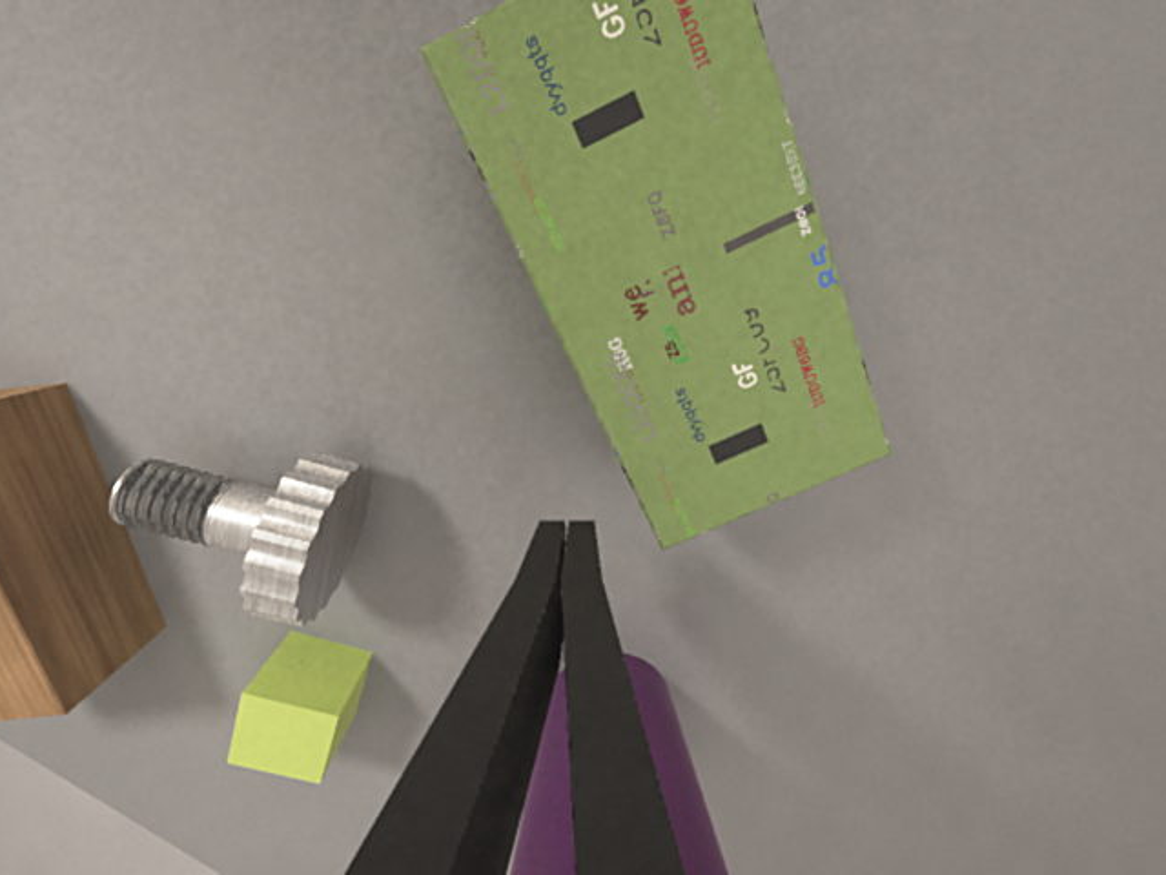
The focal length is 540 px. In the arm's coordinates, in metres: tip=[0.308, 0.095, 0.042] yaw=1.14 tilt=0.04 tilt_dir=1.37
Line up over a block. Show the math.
Block: at (299, 708)
Spot straight below the gripper: (572, 479)
Offset right in the image ~ -0.087 m
Offset up in the image ~ -0.063 m
Image right, in the arm's axes = (cos(yaw), sin(yaw)) = (cos(1.14), sin(1.14)) = (0.418, 0.909)
Image up, in the arm's axes = (-sin(yaw), cos(yaw)) = (-0.909, 0.418)
Move = offset right * image right + offset up * image up = -0.087 * (0.418, 0.909) + (-0.063) * (-0.909, 0.418) = (0.021, -0.105) m
New position = tip + move = (0.308, 0.095) + (0.021, -0.105) = (0.329, -0.010) m
Length of the move = sqrt(0.021**2 + (-0.105)**2) = 0.107 m
Lined up to begin with (within 0.02 m)? 0.107 >= 0.02, so no
